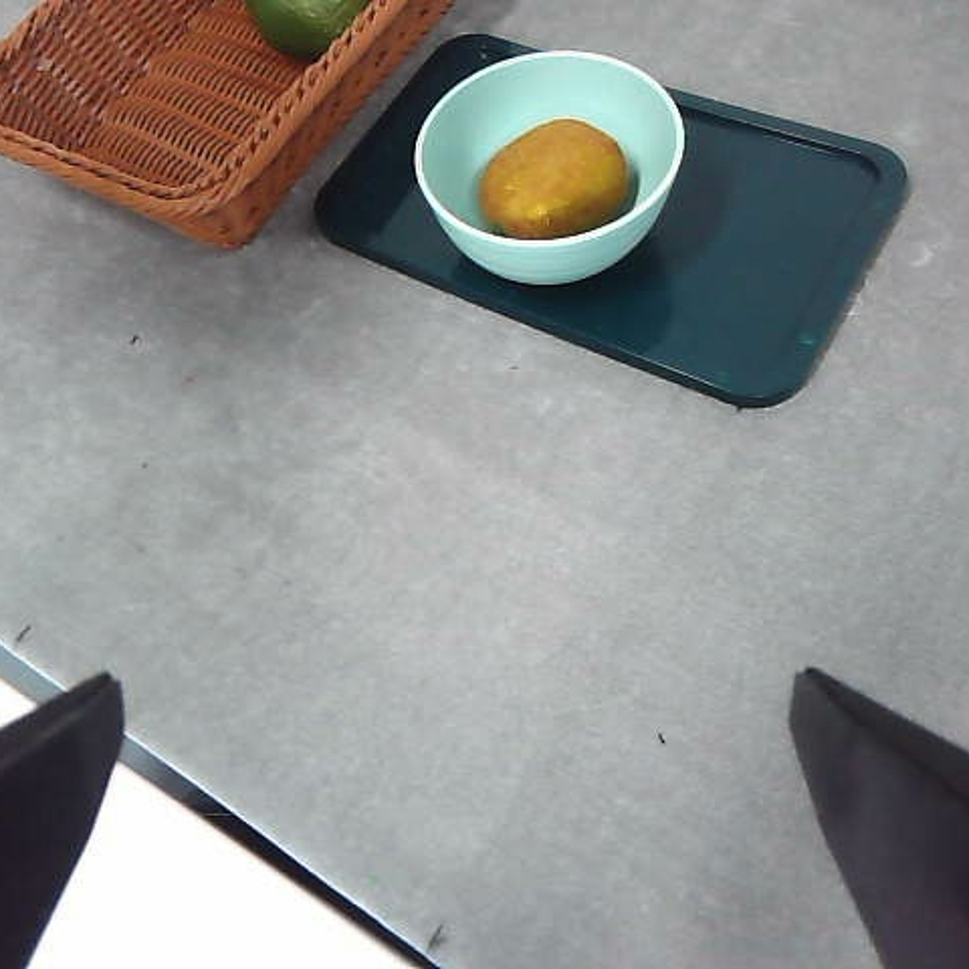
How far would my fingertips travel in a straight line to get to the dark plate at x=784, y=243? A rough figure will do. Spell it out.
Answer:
fifteen inches
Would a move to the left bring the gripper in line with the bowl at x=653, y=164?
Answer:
no
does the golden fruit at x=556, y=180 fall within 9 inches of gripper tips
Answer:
no
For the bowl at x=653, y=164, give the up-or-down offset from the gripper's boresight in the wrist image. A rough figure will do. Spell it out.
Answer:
up by two inches
